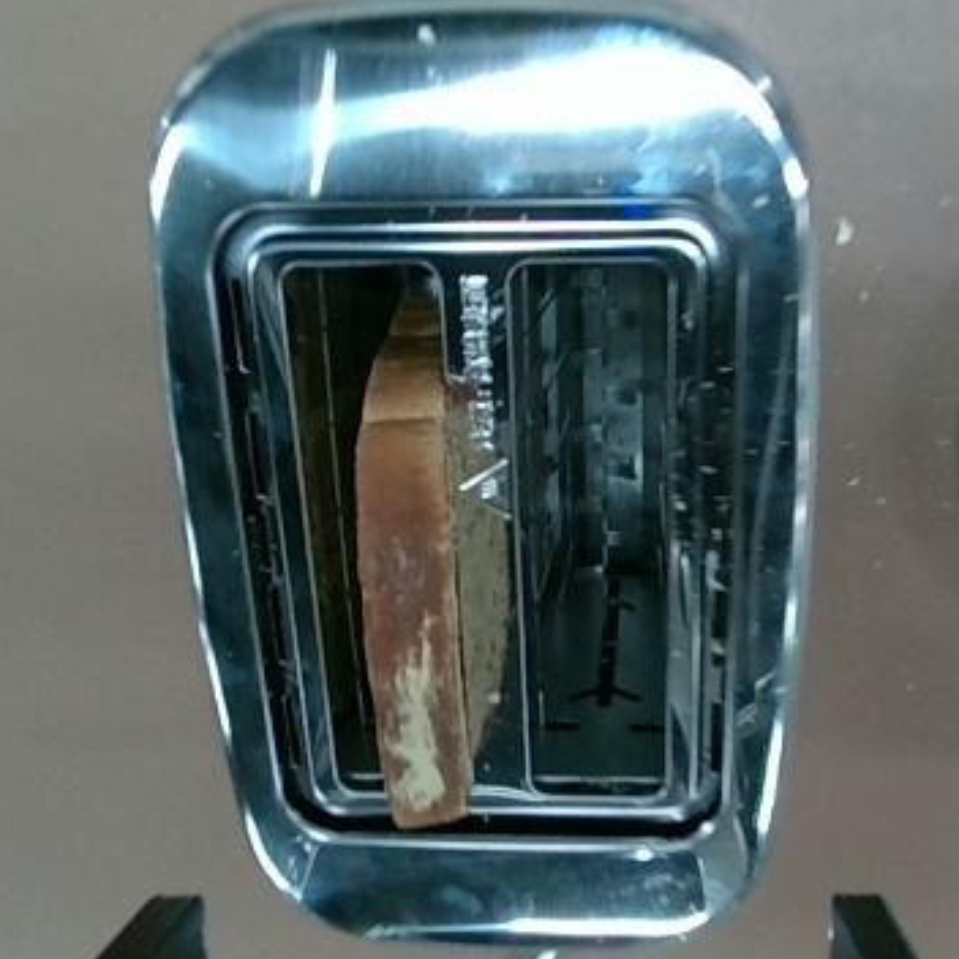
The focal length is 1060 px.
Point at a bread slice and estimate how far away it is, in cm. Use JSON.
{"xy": [431, 559], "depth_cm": 21.4}
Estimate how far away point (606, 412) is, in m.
0.304
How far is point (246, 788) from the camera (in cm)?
28.3
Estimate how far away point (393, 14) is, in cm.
22.1
